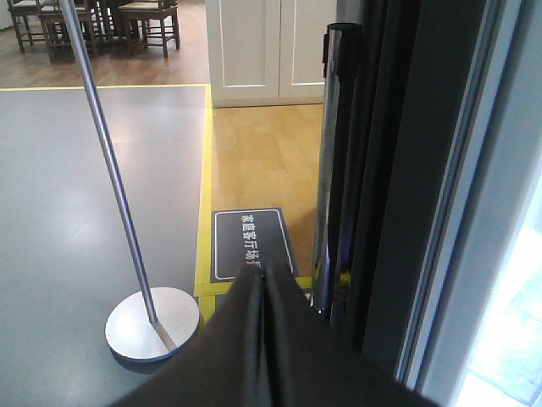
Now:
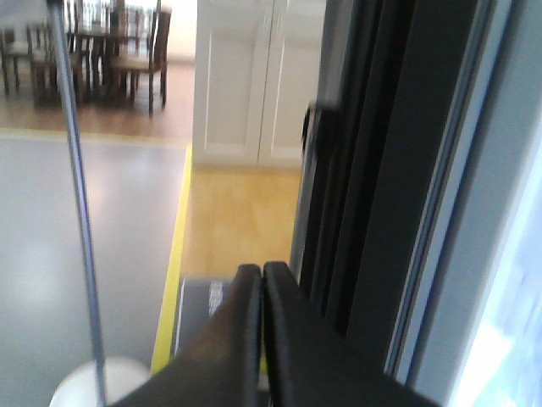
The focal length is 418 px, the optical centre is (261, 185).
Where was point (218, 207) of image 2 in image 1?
[242, 144]
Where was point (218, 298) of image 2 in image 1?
[250, 231]
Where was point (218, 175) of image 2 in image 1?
[239, 112]
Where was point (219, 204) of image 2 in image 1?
[244, 141]
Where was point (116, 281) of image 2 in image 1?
[152, 222]
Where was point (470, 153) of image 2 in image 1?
[514, 32]
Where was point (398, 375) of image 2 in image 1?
[436, 281]
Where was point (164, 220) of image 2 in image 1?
[191, 161]
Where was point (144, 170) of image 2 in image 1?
[165, 113]
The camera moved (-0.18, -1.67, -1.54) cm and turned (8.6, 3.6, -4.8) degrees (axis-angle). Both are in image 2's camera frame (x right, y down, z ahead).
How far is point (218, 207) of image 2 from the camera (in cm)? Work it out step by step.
Match in image 1: (242, 144)
Lens distortion: small
Corrected for the turn = (242, 144) rotated by (-8.6, -3.6, 4.8) degrees = (217, 204)
Shift in y = 204 − 207 = -3 px, too small to triangulate
Estimated depth ≈ 249.1 cm
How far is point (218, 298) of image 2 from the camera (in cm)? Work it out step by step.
Match in image 1: (250, 231)
Lens distortion: small
Corrected for the turn = (250, 231) rotated by (-8.6, -3.6, 4.8) degrees = (216, 294)
Shift in y = 294 − 298 = -4 px, too small to triangulate
Estimated depth ≈ 169.1 cm
